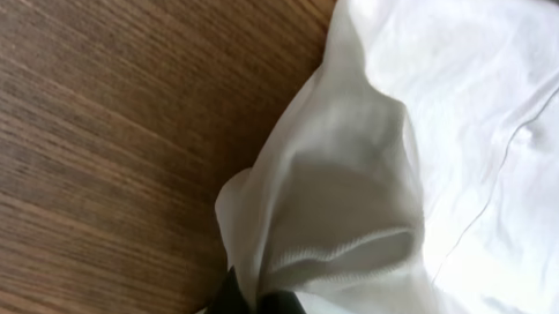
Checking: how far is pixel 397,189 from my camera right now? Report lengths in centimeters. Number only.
14.7
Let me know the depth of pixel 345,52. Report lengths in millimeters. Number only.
121
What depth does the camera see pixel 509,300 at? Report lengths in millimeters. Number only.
201
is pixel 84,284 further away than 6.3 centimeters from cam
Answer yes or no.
Yes.
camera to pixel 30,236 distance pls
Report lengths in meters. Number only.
0.108
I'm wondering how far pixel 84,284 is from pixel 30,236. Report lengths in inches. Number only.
0.9
